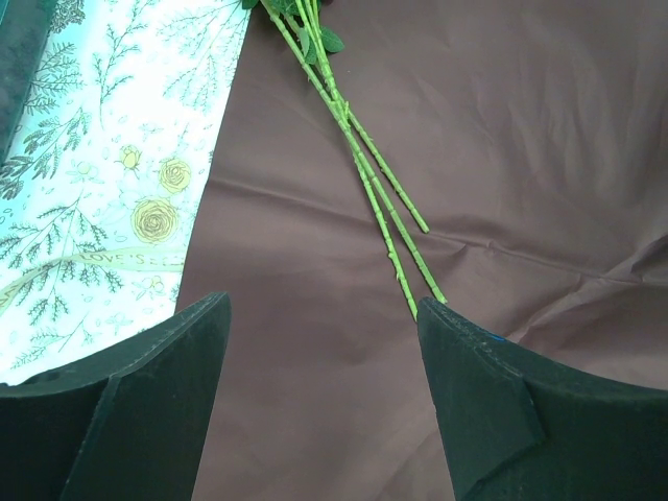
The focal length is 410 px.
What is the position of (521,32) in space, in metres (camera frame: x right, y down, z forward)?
(0.164, -0.186, 0.340)

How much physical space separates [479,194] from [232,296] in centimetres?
22.2

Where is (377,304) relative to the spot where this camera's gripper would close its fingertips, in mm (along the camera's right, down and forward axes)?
(44, 23, 191)

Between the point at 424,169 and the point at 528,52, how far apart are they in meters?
0.133

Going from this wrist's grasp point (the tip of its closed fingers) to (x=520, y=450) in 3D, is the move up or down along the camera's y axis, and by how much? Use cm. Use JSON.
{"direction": "down", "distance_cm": 1.6}

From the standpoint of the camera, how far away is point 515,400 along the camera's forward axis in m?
0.073

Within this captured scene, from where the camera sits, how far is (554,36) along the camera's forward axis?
34.1 centimetres

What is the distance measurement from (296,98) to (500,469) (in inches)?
12.27

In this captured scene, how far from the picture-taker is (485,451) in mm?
87

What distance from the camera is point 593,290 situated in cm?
34.6

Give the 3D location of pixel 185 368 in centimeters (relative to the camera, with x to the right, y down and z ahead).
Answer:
(-3.6, 2.9, 10.4)

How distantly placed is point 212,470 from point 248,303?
0.142 meters

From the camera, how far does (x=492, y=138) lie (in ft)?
1.118

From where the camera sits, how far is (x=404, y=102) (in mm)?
338

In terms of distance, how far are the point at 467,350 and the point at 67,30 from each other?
392 mm

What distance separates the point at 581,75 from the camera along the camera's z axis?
34.3cm

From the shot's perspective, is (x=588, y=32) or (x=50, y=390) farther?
(x=588, y=32)

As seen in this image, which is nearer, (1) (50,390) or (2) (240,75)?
(1) (50,390)

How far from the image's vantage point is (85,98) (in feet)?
1.080

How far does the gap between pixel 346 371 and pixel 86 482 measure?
11.24 inches

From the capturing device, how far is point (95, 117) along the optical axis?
0.330 metres

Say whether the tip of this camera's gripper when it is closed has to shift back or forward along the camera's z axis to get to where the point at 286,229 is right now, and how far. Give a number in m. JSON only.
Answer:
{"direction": "forward", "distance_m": 0.187}

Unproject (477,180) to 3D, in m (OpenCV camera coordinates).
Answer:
(0.127, -0.062, 0.341)

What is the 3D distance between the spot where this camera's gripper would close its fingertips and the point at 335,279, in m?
0.189
